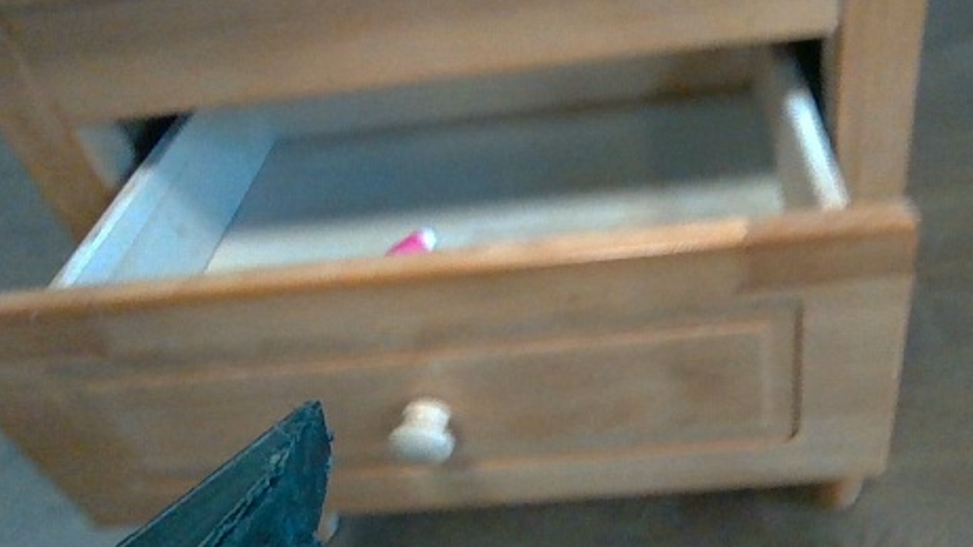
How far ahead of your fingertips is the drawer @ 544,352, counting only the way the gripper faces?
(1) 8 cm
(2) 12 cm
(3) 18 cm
(3)

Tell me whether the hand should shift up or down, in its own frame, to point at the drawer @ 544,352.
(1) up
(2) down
(2)

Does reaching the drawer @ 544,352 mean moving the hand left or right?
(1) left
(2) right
(1)

